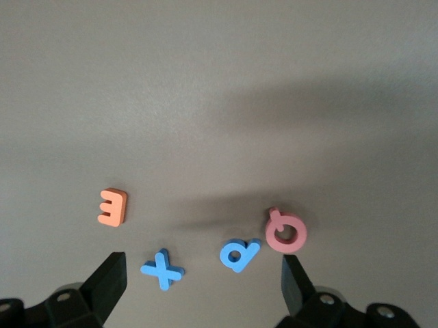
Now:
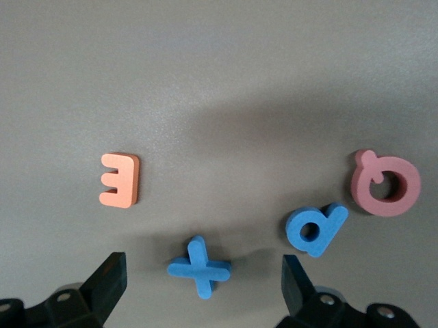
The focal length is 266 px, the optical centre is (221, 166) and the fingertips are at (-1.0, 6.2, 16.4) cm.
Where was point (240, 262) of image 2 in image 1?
[189, 269]
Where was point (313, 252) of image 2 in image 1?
[235, 269]
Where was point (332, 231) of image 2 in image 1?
[248, 257]
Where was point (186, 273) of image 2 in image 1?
[153, 272]
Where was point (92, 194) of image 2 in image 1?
[93, 214]
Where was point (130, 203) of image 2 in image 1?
[118, 223]
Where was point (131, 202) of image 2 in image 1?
[119, 223]
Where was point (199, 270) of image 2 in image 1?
[161, 271]
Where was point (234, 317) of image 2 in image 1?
[182, 304]
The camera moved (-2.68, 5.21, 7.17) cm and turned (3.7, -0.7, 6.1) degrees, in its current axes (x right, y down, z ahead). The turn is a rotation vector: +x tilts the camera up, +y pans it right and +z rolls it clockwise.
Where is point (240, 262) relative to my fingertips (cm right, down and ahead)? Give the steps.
Same point in image 1: (189, 269)
Lens distortion: small
Without the rotation = (189, 269) rotated by (-3.7, 0.7, -6.1) degrees = (204, 292)
Parallax in x = 204 - 240 = -36 px
Pixels from centre = 204 - 221 = -17 px
Depth = (focal length × move right - pixels from centre × move ahead) / parallax = (266 × (-2.68) - (-17) × 7.17) / (-36) = (-712.88 - (-121.89)) / (-36) = -590.99 / (-36) = 16.4 cm
Right of the camera = (x - centre x) × depth / focal length = (240 - 221) × 16.4 / 266 = 1.2 cm
Down from the camera = (y - centre y) × depth / focal length = (262 - 166) × 16.4 / 266 = 5.9 cm
From the fingertips = (right, down, depth) - fingertips = (1.2, 5.9, 16.4) - (-1.0, 6.2, 16.4) = (2.2, -0.3, 0.0) cm
If I closed now, would that point be between the fingertips? maybe
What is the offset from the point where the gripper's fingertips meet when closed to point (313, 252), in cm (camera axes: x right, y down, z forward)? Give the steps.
Same point in image 1: (235, 269)
Lens distortion: small
Without the rotation = (235, 269) rotated by (-3.7, 0.7, -6.1) degrees = (251, 287)
Parallax in x = 251 - 313 = -62 px
Pixels from centre = 251 - 221 = 30 px
Depth = (focal length × move right - pixels from centre × move ahead) / parallax = (266 × (-2.68) - 30 × 7.17) / (-62) = (-712.88 - 215.1) / (-62) = -927.98 / (-62) = 15.0 cm
Right of the camera = (x - centre x) × depth / focal length = (313 - 221) × 15.0 / 266 = 5.2 cm
Down from the camera = (y - centre y) × depth / focal length = (252 - 166) × 15.0 / 266 = 4.8 cm
From the fingertips = (right, down, depth) - fingertips = (5.2, 4.8, 15.0) - (-1.0, 6.2, 16.4) = (6.2, -1.4, -1.4) cm
If I closed now, would that point be between the fingertips? no
